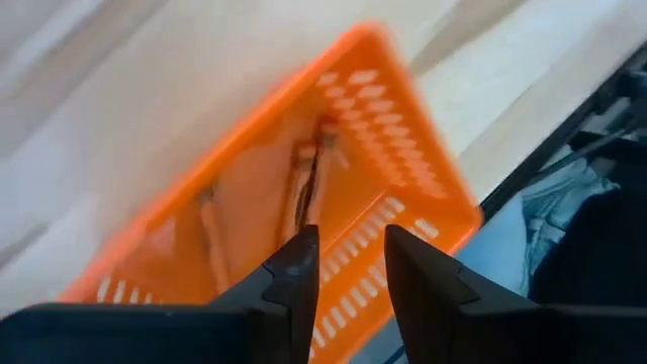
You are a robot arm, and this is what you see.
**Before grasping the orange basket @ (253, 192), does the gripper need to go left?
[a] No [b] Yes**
b

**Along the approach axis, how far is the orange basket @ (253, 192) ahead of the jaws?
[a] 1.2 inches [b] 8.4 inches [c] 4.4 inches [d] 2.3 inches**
d

